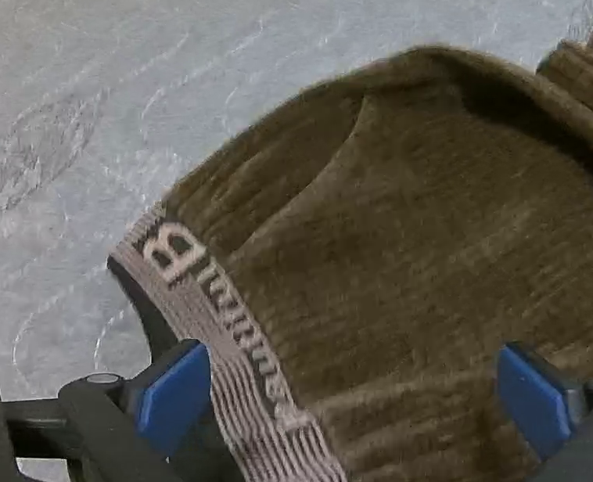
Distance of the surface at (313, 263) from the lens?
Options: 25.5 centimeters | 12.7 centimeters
25.5 centimeters
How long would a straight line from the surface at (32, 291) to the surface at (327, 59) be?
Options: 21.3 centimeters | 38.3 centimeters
21.3 centimeters
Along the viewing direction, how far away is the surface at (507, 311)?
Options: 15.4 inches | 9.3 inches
9.3 inches
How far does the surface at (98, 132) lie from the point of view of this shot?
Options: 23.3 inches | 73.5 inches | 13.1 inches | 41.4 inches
13.1 inches
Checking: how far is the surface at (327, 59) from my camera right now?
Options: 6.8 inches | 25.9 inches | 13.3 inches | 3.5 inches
13.3 inches
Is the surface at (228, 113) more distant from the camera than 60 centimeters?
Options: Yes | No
No
